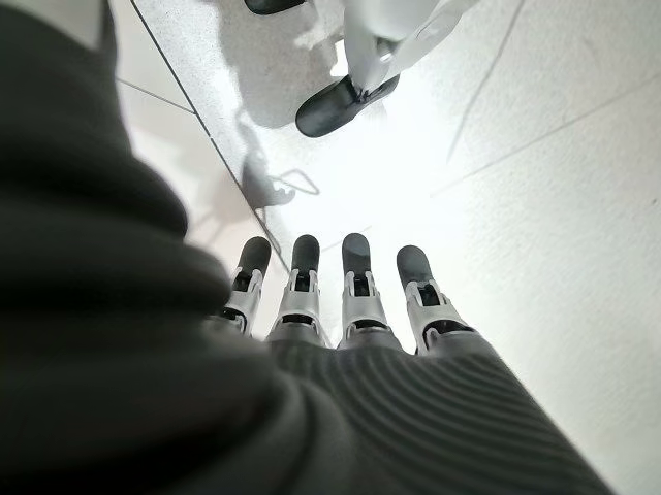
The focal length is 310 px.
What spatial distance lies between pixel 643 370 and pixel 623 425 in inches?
4.73

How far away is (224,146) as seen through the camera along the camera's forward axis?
539 mm

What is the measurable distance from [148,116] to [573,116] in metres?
0.630

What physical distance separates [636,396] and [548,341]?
0.729 feet

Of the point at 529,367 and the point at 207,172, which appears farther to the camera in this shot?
the point at 529,367

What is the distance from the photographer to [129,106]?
0.966 feet

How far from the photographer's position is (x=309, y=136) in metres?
0.506

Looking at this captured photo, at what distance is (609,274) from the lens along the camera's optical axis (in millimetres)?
539

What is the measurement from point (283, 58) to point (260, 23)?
0.213 feet

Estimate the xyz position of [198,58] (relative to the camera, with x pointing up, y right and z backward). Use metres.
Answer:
(0.322, -0.175, -0.513)

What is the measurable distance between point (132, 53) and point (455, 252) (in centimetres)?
55.6

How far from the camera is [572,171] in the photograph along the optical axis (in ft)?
1.671

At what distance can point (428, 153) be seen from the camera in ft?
1.707

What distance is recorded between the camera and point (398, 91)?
1.653ft

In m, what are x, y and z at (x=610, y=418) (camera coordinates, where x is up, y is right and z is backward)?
(-0.331, 0.605, -0.584)

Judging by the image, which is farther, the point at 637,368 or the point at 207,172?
the point at 637,368

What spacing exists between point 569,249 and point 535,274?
7.0cm

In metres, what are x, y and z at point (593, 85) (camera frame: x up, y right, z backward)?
(0.265, 0.464, -0.479)

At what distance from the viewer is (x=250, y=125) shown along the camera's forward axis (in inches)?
20.84

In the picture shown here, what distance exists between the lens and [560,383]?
0.580 metres
